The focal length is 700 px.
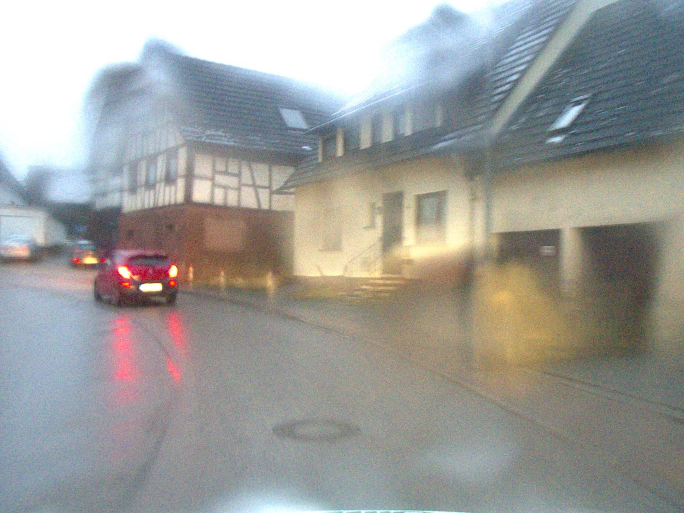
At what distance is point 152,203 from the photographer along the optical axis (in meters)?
28.0

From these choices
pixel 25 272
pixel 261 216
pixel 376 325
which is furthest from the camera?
pixel 25 272

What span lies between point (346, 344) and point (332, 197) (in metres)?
12.4

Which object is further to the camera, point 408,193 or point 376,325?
point 408,193

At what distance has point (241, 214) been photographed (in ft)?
87.2

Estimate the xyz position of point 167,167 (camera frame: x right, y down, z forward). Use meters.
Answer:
(-6.85, -3.34, 27.34)

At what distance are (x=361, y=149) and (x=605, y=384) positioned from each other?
14.8 metres

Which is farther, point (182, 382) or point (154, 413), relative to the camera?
point (182, 382)

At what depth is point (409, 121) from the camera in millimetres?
19668

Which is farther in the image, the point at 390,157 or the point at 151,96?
the point at 151,96

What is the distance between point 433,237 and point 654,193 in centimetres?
719

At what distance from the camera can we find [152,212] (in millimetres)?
27718

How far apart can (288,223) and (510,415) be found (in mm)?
21426

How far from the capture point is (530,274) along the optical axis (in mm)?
15479

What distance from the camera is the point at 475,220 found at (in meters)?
16.8

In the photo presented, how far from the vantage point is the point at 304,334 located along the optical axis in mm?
13041

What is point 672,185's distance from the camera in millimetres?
12069

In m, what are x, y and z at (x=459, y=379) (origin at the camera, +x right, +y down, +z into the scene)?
(1.43, 1.43, 8.48)

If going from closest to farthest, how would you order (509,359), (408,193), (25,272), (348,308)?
(509,359) → (348,308) → (408,193) → (25,272)

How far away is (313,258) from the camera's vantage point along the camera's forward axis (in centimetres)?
2500

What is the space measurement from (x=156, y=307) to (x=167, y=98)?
11.5m

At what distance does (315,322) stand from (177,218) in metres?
12.7

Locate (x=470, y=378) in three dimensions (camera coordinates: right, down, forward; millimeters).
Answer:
(1549, 1408, 8424)
